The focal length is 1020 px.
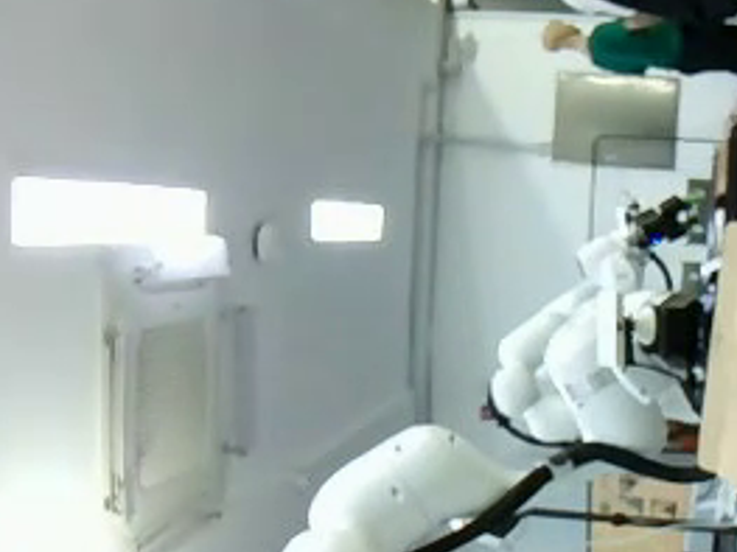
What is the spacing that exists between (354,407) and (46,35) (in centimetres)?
263.6

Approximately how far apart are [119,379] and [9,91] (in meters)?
0.86

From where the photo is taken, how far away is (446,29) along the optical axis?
5368 millimetres

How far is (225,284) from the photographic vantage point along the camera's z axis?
3.40 meters

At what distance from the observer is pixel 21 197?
2314mm

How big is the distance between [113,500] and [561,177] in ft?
10.66

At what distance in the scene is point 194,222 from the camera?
3188 millimetres

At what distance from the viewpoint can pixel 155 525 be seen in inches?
114.80

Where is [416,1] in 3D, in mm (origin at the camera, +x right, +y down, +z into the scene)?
(224, -1465, 5338)

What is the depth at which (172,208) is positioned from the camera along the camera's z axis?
3048mm

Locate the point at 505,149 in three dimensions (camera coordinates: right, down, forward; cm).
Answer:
(70.8, -66.4, 530.6)

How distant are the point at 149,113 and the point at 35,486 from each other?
1.10 metres

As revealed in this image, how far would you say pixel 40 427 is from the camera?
2396 millimetres

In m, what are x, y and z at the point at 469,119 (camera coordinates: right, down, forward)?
(0.519, -0.831, 5.354)

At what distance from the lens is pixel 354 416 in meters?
4.63

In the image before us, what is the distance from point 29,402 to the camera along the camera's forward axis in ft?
7.73
